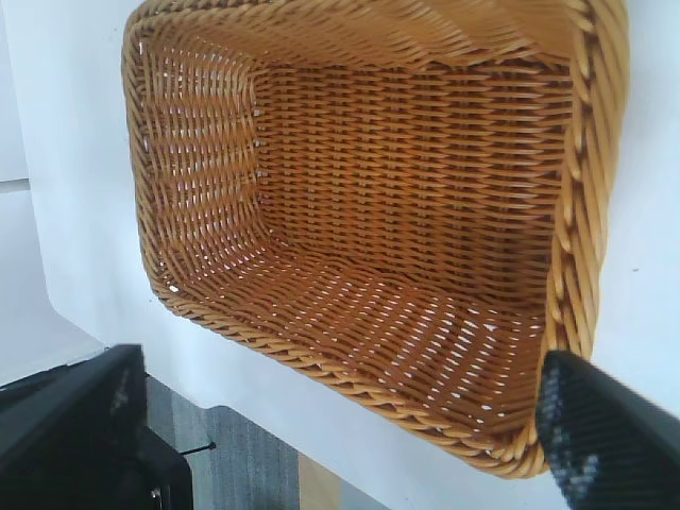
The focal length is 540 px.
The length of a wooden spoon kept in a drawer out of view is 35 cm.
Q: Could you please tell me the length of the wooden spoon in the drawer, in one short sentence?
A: The wooden spoon is 35 cm long.
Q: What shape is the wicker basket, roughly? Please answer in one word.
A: Rectangular
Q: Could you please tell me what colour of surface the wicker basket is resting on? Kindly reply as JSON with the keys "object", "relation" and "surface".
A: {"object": "wicker basket", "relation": "on", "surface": "white surface"}
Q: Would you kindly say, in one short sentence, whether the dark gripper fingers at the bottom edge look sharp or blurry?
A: The dark gripper fingers look blurry.
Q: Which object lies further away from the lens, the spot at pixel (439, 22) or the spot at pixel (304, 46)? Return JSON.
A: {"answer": "spot at pixel (304, 46)"}
